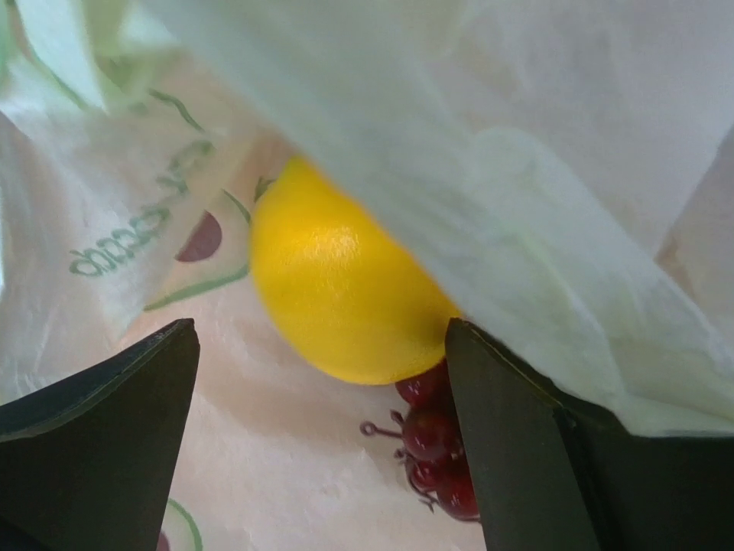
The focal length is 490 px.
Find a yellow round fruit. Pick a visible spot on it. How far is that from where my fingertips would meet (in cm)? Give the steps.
Where the fingertips would meet: at (319, 331), depth ≈ 14.9 cm
Yellow round fruit: at (360, 311), depth ≈ 14.4 cm
Forward = object depth − fingertip depth = 14.4 − 14.9 = -0.5 cm
Right of the fingertips ≈ 1.2 cm
Down from the fingertips ≈ -0.6 cm
Distance = √(forward² + right² + down²) = √((-0.5)² + 1.2² + (-0.6)²) = 1.4 cm
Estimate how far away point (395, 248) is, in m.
0.142
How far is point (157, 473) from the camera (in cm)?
11.5
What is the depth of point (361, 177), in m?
0.146
